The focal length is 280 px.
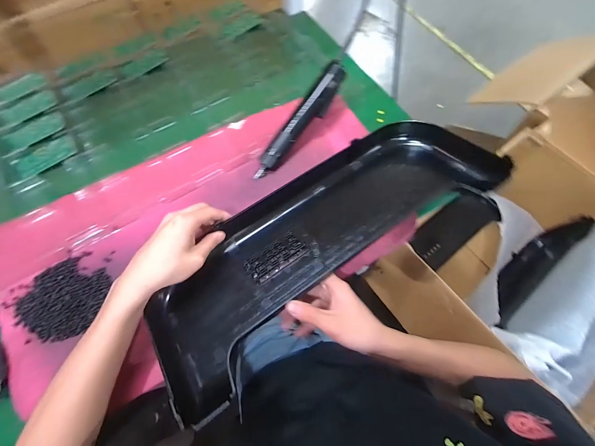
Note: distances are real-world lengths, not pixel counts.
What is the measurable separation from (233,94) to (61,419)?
544 mm

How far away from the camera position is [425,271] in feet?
2.163

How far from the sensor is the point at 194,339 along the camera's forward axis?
34.0 cm

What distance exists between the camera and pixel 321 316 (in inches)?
12.62

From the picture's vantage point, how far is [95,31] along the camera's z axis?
0.847m

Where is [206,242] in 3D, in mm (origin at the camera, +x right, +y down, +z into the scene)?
(-116, 25, 354)

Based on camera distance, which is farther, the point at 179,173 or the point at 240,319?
the point at 179,173

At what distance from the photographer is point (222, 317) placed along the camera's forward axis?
0.373 meters

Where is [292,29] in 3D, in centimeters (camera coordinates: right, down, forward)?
(-1.1, -42.1, 60.0)

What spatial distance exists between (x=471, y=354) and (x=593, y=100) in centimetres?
94.9

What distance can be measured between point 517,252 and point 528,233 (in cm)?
7.6

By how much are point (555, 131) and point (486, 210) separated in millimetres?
307

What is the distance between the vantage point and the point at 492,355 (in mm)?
361

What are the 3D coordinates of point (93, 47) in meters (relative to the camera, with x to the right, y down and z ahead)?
(-0.641, -0.554, 0.868)

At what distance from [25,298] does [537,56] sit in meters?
1.839

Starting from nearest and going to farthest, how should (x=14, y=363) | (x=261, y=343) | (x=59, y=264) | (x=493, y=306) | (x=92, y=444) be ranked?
(x=92, y=444), (x=14, y=363), (x=59, y=264), (x=261, y=343), (x=493, y=306)

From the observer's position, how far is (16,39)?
0.753 metres

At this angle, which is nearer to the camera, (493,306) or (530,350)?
(530,350)

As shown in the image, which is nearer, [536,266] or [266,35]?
[266,35]

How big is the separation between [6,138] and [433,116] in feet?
5.492

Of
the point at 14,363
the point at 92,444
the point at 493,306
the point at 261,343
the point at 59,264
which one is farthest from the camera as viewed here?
the point at 493,306

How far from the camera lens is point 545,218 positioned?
928mm

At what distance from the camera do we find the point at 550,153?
78.6 centimetres
